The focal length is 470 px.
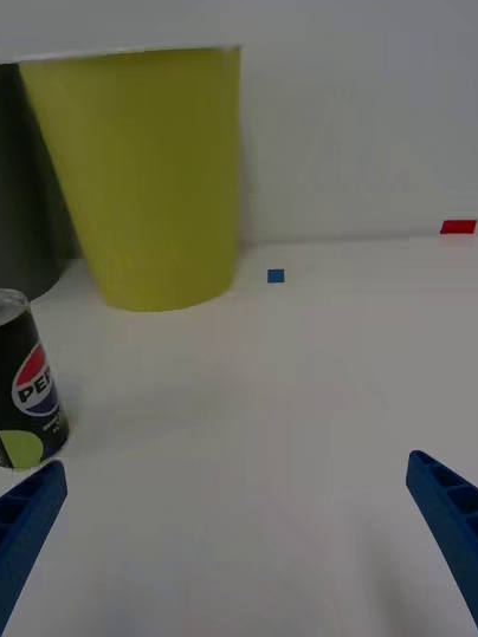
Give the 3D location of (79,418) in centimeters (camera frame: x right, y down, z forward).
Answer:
(-11.5, 7.3, 33.3)

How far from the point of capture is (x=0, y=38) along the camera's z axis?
513mm

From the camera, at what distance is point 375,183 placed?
59.3 centimetres

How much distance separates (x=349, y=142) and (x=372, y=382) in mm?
338

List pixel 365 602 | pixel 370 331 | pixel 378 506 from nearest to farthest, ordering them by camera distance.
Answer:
1. pixel 365 602
2. pixel 378 506
3. pixel 370 331

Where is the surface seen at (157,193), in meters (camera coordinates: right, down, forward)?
(-0.070, -0.109, 0.409)

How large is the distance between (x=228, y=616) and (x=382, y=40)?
55.8 cm

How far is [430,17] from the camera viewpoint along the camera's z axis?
50.2 cm

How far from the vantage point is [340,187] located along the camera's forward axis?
595 millimetres

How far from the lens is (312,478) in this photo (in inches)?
10.83

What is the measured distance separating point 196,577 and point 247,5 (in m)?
0.53

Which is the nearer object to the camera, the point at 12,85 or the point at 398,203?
the point at 12,85

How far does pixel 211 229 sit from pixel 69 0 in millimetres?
295

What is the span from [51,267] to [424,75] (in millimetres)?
478

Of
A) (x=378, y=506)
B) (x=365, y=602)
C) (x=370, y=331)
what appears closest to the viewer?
(x=365, y=602)

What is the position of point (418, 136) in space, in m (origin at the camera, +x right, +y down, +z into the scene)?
(0.214, -0.218, 0.564)

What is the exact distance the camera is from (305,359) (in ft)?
1.27

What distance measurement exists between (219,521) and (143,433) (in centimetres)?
9.2

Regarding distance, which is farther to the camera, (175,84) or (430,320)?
(430,320)

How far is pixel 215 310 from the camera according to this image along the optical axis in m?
0.47

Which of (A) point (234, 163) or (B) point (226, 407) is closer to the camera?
(B) point (226, 407)

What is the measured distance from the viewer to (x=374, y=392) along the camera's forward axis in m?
0.34

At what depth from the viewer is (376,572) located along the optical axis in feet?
0.72
